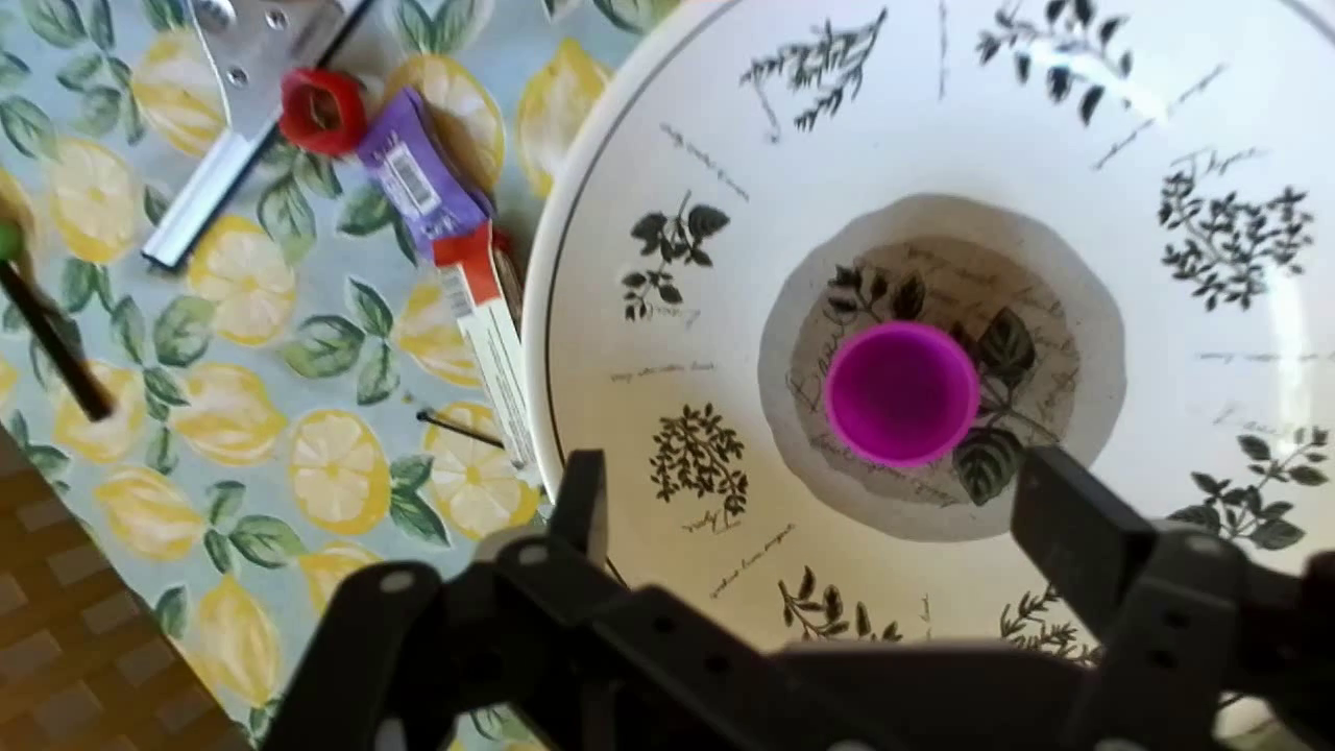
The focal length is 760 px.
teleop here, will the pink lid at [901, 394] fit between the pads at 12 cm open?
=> yes
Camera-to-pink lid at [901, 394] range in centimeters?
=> The pink lid at [901, 394] sits about 32.4 cm away.
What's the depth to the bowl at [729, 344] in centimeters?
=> About 35.3 cm.
